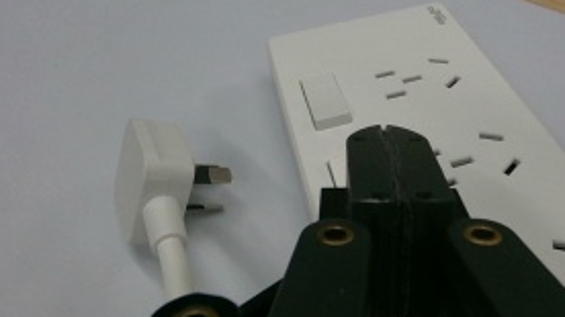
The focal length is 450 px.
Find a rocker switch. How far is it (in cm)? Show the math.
Pixel: (324, 101)
Edges: (308, 105), (341, 94)
Size in the image = sqrt((341 - 308)^2 + (105 - 94)^2) = 35 px
Physical size: about 1.3 cm
Depth = focal length * physical size / size in the image = 450 * 1.3 / 35 = 16.7 cm
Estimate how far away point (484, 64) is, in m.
0.178
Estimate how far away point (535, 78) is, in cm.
20.7
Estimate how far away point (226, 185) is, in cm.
17.7
